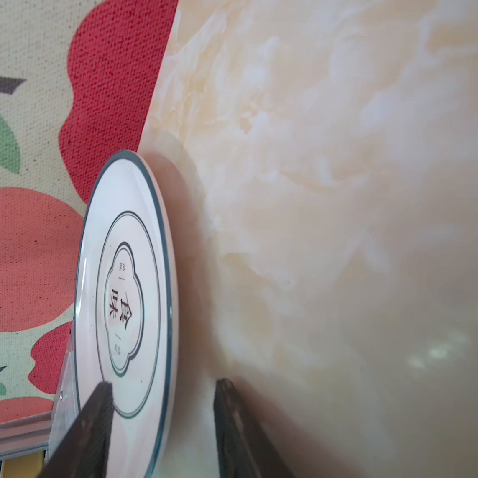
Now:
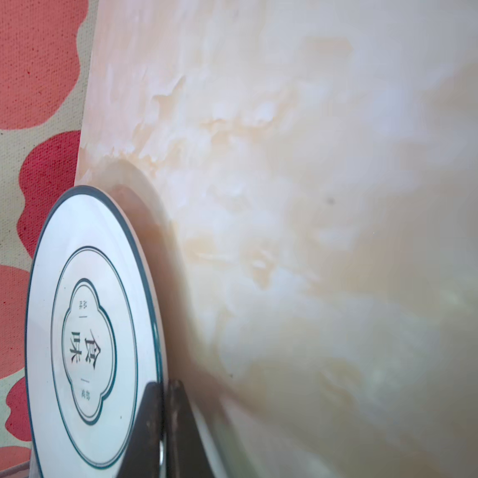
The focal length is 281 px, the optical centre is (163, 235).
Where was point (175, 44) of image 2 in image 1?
out of view
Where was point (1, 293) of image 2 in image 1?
[32, 229]
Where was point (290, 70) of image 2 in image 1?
out of view
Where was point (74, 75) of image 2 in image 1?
out of view
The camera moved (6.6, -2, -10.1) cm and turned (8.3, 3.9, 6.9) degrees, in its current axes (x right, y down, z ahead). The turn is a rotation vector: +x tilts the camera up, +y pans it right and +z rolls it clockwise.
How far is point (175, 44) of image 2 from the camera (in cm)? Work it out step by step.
Match in image 1: out of view, so can't triangulate
Depth by eye ≈ 12.0 cm
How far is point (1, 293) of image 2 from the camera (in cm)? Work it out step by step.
Match in image 1: (32, 229)
Lens distortion: small
With the camera's turn undone = (32, 229) rotated by (-8.3, -3.9, -6.9) degrees = (9, 288)
Parallax in x = 9 − 1 = 8 px, too small to triangulate
Depth by eye ≈ 36.3 cm
